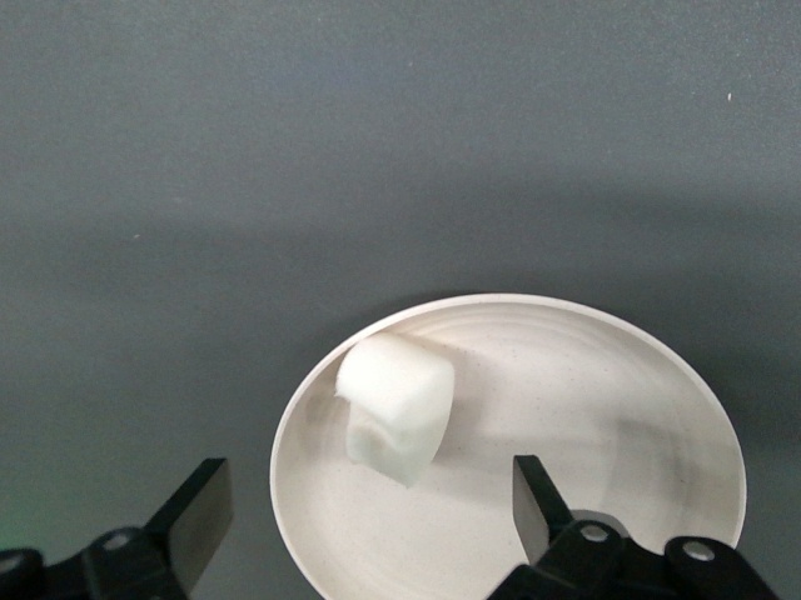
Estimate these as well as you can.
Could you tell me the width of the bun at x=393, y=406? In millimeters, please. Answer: Something like 50 mm.
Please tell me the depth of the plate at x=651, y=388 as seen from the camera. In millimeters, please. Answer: The plate at x=651, y=388 sits about 198 mm away.
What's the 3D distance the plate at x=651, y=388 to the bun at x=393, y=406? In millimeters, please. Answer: Roughly 106 mm.
